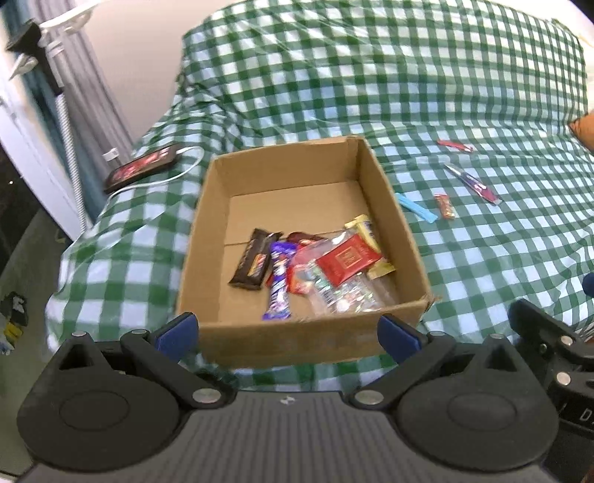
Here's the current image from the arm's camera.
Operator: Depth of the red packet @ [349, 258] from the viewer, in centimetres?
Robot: 38.1 cm
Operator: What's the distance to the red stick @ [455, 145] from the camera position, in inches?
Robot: 23.5 in
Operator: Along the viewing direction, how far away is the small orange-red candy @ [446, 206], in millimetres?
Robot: 472 mm
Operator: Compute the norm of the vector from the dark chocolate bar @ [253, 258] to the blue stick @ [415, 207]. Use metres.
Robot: 0.324 m
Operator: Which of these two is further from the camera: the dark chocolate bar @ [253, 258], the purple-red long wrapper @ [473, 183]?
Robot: The purple-red long wrapper
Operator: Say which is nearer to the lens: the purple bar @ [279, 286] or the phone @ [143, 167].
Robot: The purple bar
